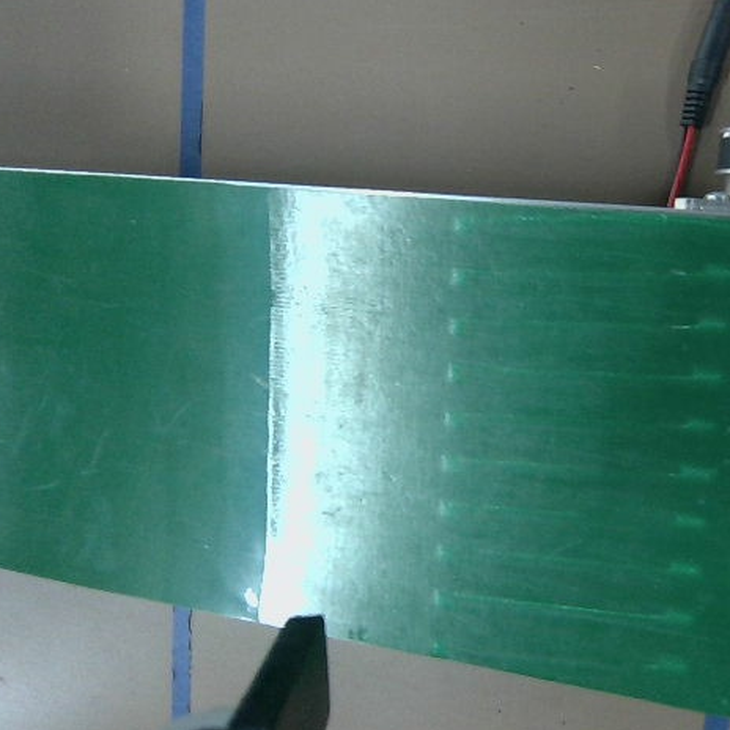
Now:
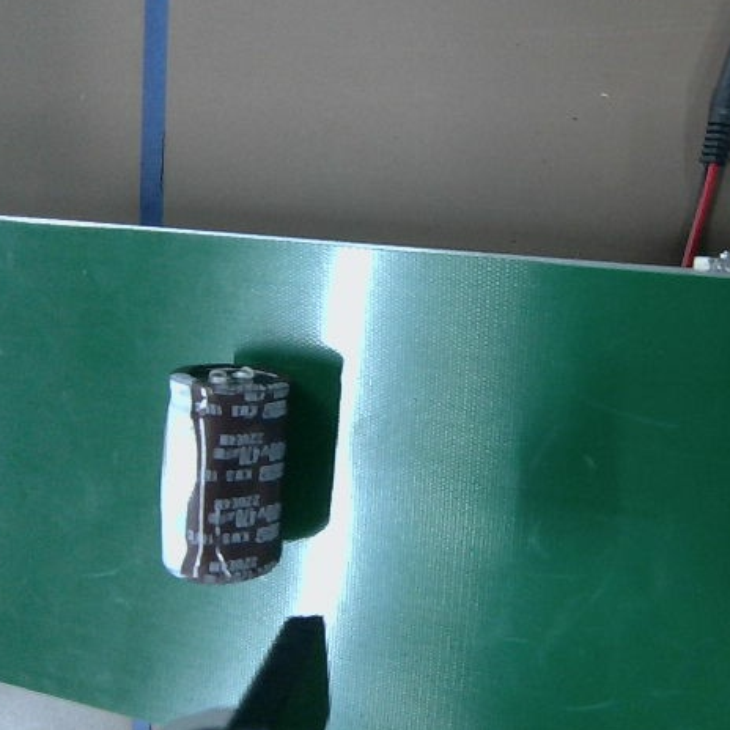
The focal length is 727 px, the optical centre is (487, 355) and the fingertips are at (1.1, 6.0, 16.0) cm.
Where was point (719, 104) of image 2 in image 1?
[697, 74]
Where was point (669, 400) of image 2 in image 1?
[648, 323]
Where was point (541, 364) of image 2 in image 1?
[533, 294]
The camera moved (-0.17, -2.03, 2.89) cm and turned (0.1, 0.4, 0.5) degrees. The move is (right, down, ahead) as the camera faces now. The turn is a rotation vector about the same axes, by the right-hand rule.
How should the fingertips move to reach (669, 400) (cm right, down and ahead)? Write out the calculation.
Match in image 1: (648, 323)
Lens distortion: small
With the camera's turn undone = (648, 323) rotated by (-0.1, -0.4, -0.5) degrees = (642, 323)
Shift in y = 323 − 400 = -77 px
Pixels from centre = 323 − 355 = -32 px
Depth = (focal length × move down − pixels from centre × move ahead) ÷ shift = (727 × (-2.03) − (-32) × 2.89) ÷ (-77) = (-1475.81 − (-92.48)) ÷ (-77) = -1383.33 ÷ (-77) = 18.0 cm
Right of the camera = (x − centre x) × depth ÷ focal length = (669 − 487) × 18.0 ÷ 727 = 4.5 cm
Down from the camera = (y − centre y) × depth ÷ focal length = (400 − 355) × 18.0 ÷ 727 = 1.1 cm
Offset = (right, down, depth) − fingertips = (4.5, 1.1, 18.0) − (1.1, 6.0, 16.0) = (3.4, -4.9, 2.0) cm
Between the fingers? no
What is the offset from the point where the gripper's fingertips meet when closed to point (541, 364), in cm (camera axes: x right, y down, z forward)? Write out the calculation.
Match in image 1: (533, 294)
Lens distortion: small
With the camera's turn undone = (533, 294) rotated by (-0.1, -0.4, -0.5) degrees = (527, 295)
Shift in y = 295 − 364 = -69 px
Pixels from centre = 295 − 355 = -60 px
Depth = (focal length × move down − pixels from centre × move ahead) ÷ shift = (727 × (-2.03) − (-60) × 2.89) ÷ (-69) = (-1475.81 − (-173.4)) ÷ (-69) = -1302.41 ÷ (-69) = 18.9 cm
Right of the camera = (x − centre x) × depth ÷ focal length = (541 − 487) × 18.9 ÷ 727 = 1.4 cm
Down from the camera = (y − centre y) × depth ÷ focal length = (364 − 355) × 18.9 ÷ 727 = 0.2 cm
Offset = (right, down, depth) − fingertips = (1.4, 0.2, 18.9) − (1.1, 6.0, 16.0) = (0.3, -5.8, 2.9) cm
Between the fingers? no
